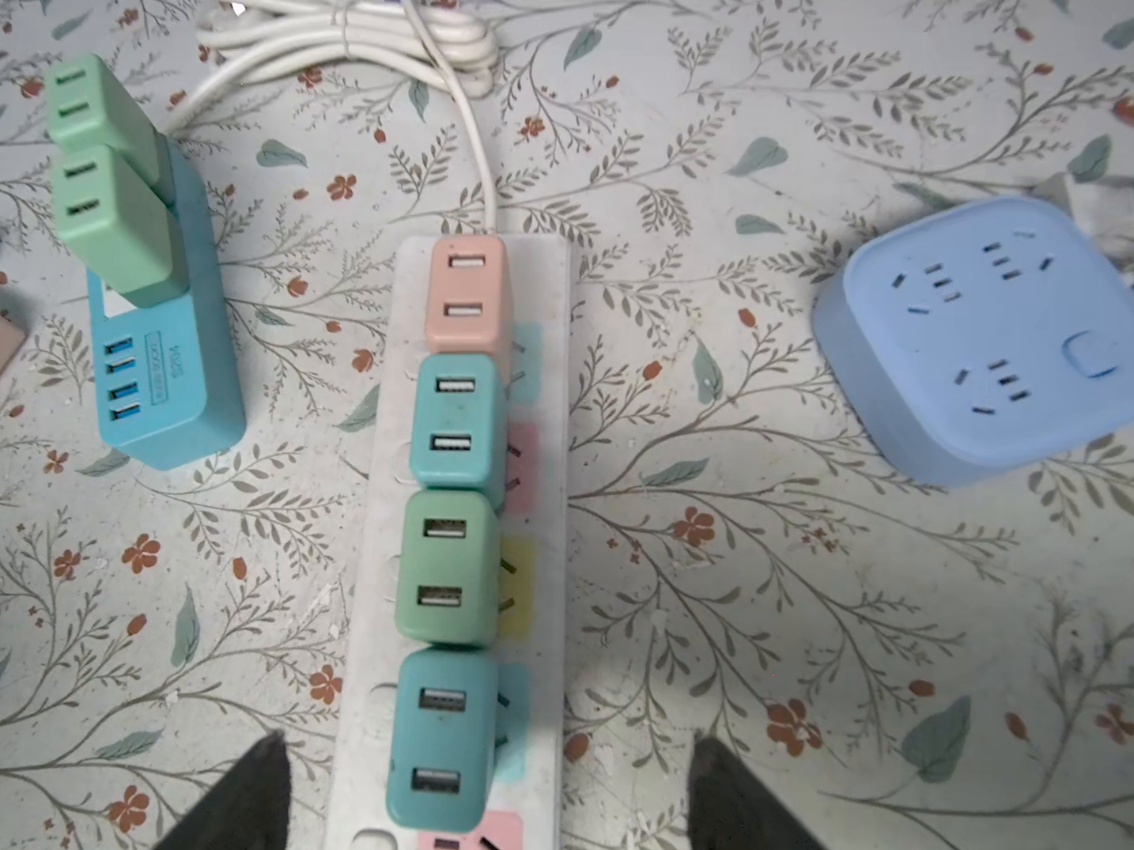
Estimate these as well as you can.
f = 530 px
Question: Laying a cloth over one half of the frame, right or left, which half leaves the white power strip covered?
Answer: Left.

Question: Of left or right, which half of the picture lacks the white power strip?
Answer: Right.

